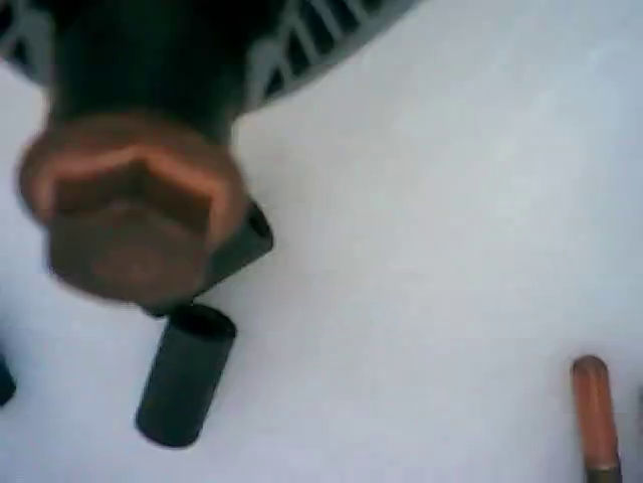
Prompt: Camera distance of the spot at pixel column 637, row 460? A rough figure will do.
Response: The spot at pixel column 637, row 460 sits about 22 cm away.

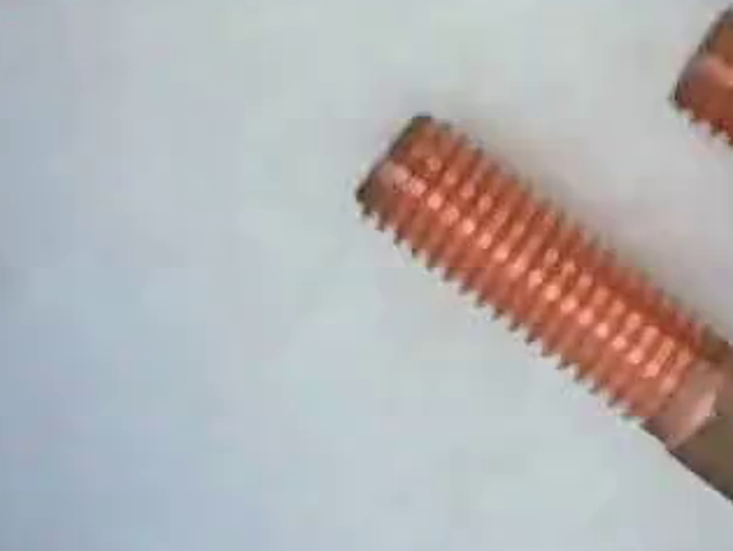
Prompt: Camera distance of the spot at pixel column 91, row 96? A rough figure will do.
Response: The spot at pixel column 91, row 96 sits about 17 cm away.

